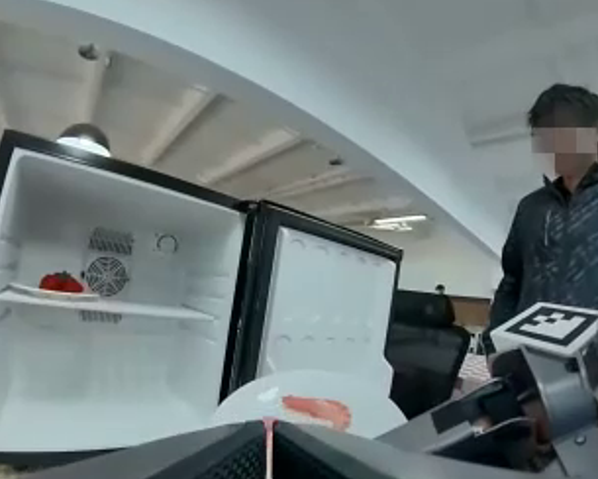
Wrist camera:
(1) How much depth separates the spot at pixel column 487, row 407 from the spot at pixel column 430, row 381? Use a full sentence.
Solution: Compared with the spot at pixel column 487, row 407, the spot at pixel column 430, row 381 is farther from the lens by 116.2 cm.
(2) How much depth separates the spot at pixel column 108, row 295 from the spot at pixel column 197, row 57? Use a full sentence.
Solution: Compared with the spot at pixel column 108, row 295, the spot at pixel column 197, row 57 is farther from the lens by 80.5 cm.
(3) How much depth separates the spot at pixel column 375, row 262 from the spot at pixel column 400, row 322? Use a full sentence.
Solution: Compared with the spot at pixel column 375, row 262, the spot at pixel column 400, row 322 is farther from the lens by 92.2 cm.
(4) What's the depth to the spot at pixel column 346, row 336? Use a full sentence.
Solution: The spot at pixel column 346, row 336 has a depth from the camera of 61.1 cm.
(5) In three-dimensional space, how far apart are the spot at pixel column 375, row 262 and the spot at pixel column 400, row 322? Use a full sentence.
Solution: The actual distance between the spot at pixel column 375, row 262 and the spot at pixel column 400, row 322 is close to 108.8 cm.
(6) Not the pixel distance, the real one: how far is the spot at pixel column 487, row 407 from the spot at pixel column 197, row 57? Use a full sentence.
Solution: A straight line from the spot at pixel column 487, row 407 to the spot at pixel column 197, row 57 would be 167.1 cm long.
